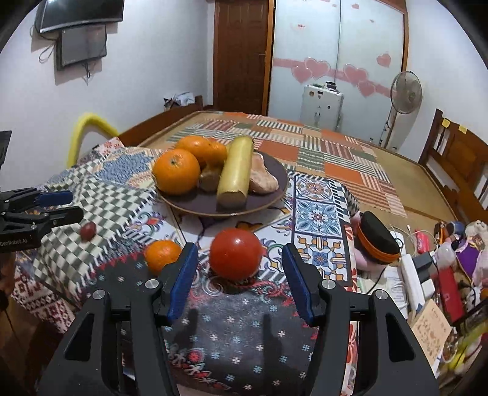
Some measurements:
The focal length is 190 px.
Query: I need to know which is nearer the camera, the brown plate at column 199, row 202 or the small orange at column 160, row 253.
Result: the small orange
Query: Is the big red tomato at column 236, row 250's width under 2.4 cm?
Result: no
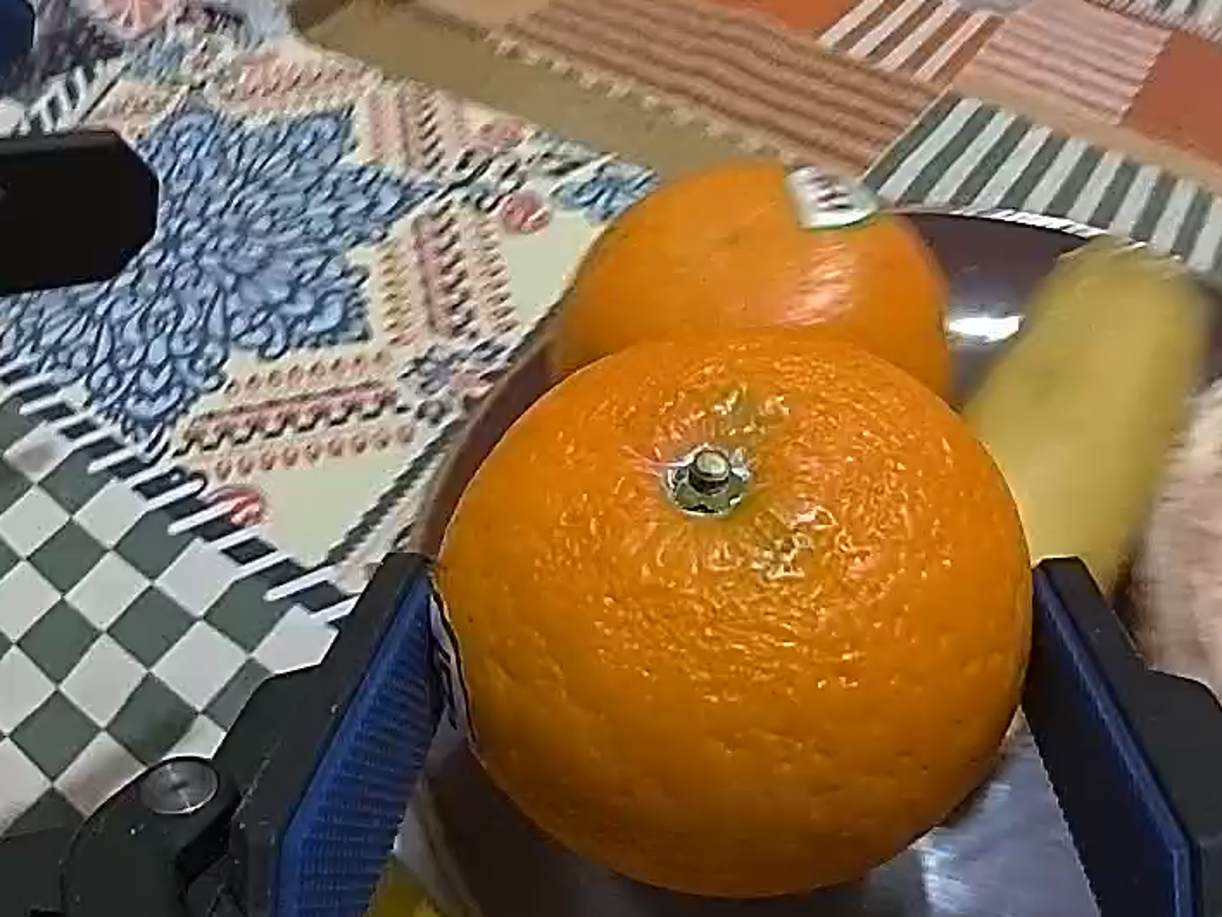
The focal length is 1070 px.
Query: Is the big orange at column 732, row 577's width under 10 cm?
Result: yes
